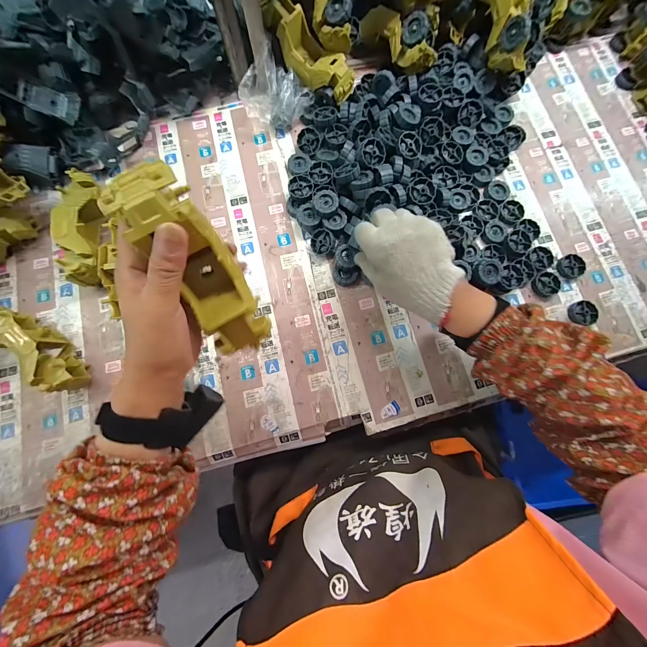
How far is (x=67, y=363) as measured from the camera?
378 mm

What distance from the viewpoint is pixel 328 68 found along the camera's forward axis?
422 mm

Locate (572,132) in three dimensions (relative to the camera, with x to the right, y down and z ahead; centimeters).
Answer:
(44.5, -34.1, 48.6)

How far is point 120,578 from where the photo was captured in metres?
0.22

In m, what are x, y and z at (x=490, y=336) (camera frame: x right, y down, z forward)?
(0.179, 0.014, 0.291)

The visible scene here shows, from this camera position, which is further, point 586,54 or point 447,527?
point 586,54

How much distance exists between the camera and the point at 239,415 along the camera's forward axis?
1.271 ft

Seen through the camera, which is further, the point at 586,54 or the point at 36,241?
the point at 586,54

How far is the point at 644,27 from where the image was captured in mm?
484

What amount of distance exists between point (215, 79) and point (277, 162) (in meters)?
0.20

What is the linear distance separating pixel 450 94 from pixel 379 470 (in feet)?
1.98

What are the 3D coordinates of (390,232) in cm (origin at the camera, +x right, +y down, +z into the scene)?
(7.9, -10.7, 31.9)

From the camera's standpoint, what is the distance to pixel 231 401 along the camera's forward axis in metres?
0.39

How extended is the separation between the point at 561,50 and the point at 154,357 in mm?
852

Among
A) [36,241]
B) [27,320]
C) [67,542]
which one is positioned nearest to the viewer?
[67,542]

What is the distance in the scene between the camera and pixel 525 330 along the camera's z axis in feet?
0.89

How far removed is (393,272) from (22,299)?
56.6 cm

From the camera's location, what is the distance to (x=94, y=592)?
0.681 feet

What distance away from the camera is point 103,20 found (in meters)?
0.36

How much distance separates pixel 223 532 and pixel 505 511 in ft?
1.30

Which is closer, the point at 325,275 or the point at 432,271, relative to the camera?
the point at 432,271

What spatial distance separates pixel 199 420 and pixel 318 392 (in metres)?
0.16

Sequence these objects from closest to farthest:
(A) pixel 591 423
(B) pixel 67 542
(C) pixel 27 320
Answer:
(B) pixel 67 542
(A) pixel 591 423
(C) pixel 27 320
